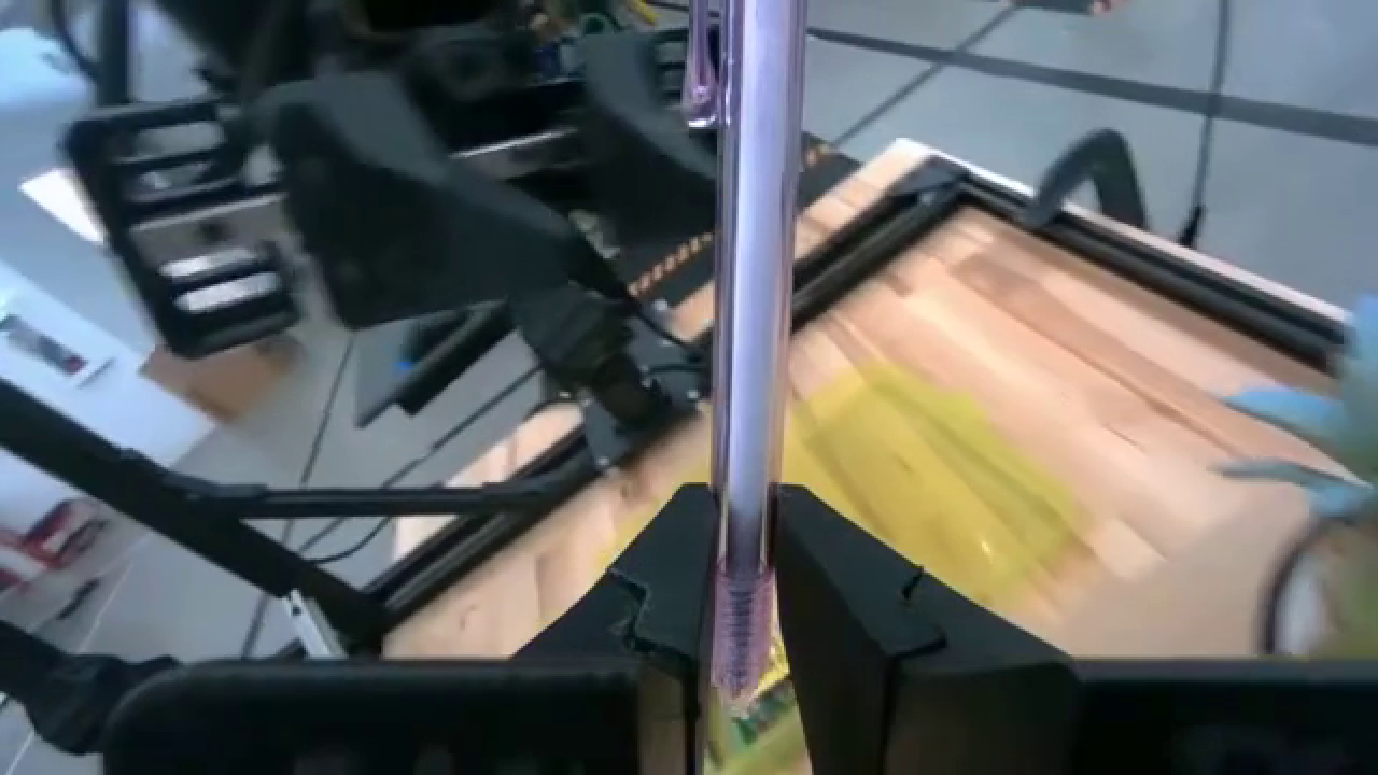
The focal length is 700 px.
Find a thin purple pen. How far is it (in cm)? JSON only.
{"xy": [741, 257], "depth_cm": 9.7}
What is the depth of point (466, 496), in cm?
67.6
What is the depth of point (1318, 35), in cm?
167.8
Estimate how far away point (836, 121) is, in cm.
283.1
